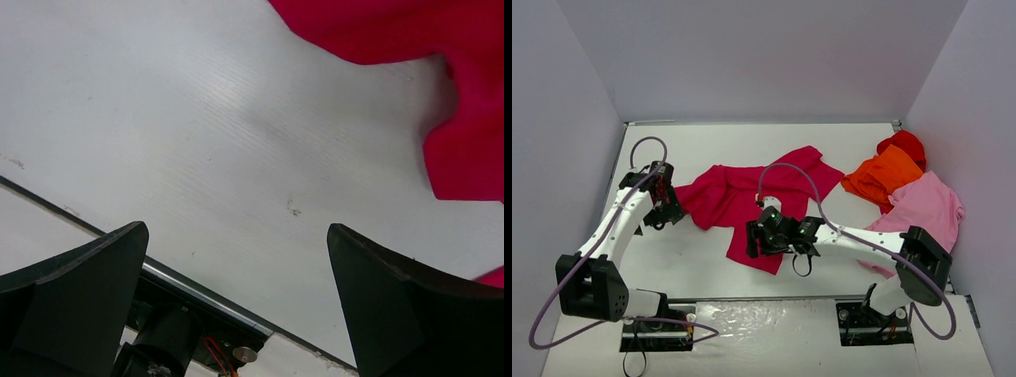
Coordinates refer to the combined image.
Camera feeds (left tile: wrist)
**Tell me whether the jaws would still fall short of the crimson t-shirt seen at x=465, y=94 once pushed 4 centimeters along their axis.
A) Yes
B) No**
A

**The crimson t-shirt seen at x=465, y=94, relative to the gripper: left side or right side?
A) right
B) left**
A

